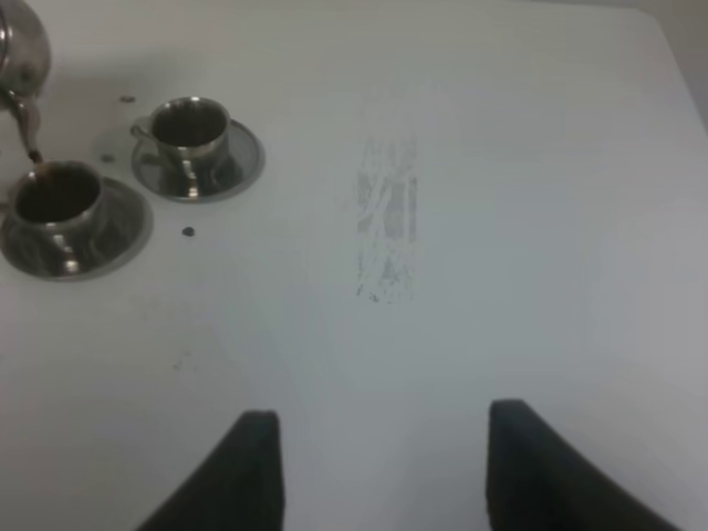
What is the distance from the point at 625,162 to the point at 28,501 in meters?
0.524

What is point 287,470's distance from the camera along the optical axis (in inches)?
14.13

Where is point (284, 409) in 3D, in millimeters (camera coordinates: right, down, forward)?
(-38, 80, 383)

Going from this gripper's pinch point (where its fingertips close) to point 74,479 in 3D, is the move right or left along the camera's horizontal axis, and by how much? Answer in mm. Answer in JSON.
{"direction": "left", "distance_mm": 43}

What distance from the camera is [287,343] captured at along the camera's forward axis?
0.412m

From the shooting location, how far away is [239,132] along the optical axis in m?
0.517

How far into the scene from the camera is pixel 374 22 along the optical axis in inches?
25.43

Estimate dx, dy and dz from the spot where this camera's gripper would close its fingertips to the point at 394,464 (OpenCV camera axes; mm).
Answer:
(19, 75, 245)

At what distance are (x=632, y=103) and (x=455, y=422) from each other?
0.353m

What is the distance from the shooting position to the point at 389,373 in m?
0.401

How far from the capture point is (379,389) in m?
0.393

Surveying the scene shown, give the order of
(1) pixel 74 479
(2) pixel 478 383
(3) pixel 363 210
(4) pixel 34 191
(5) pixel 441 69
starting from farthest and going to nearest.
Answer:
1. (5) pixel 441 69
2. (3) pixel 363 210
3. (4) pixel 34 191
4. (2) pixel 478 383
5. (1) pixel 74 479

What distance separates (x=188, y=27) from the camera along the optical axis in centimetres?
62.7

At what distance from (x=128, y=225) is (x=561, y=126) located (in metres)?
0.351

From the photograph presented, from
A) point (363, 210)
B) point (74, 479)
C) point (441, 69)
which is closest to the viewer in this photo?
point (74, 479)

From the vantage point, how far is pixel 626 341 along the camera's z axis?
42.2 centimetres

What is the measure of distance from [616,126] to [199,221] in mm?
348

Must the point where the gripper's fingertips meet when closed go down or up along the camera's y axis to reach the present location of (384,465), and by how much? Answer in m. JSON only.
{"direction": "down", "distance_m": 0.076}

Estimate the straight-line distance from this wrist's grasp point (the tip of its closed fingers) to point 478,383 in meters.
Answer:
0.290

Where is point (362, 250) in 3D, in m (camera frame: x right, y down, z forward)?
(0.007, -0.013, 0.462)

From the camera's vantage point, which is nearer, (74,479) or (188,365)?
(74,479)

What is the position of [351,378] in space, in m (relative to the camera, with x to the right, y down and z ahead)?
(0.000, 0.065, 0.398)

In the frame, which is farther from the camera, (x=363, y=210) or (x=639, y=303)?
(x=363, y=210)

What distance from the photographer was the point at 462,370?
40.4 centimetres

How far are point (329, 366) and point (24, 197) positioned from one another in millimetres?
225

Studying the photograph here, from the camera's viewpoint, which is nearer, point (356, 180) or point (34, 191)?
point (34, 191)

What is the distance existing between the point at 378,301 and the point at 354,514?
13.8 centimetres
